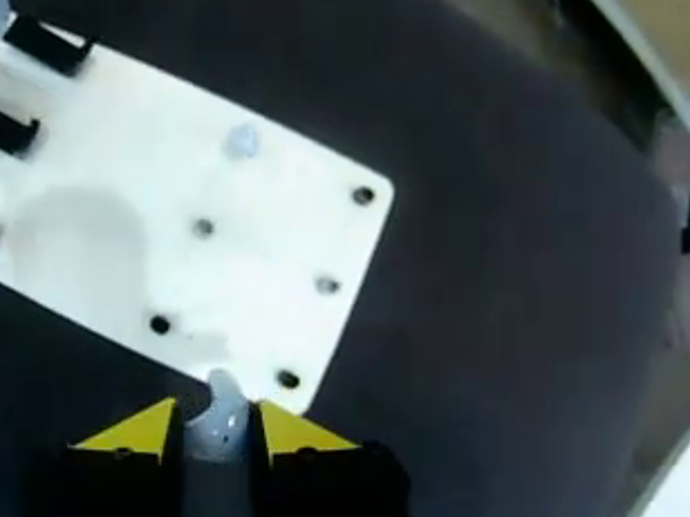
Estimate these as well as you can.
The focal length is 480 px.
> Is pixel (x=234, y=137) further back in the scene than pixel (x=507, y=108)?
no
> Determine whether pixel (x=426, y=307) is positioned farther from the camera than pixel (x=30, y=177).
yes
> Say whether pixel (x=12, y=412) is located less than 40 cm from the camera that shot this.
yes
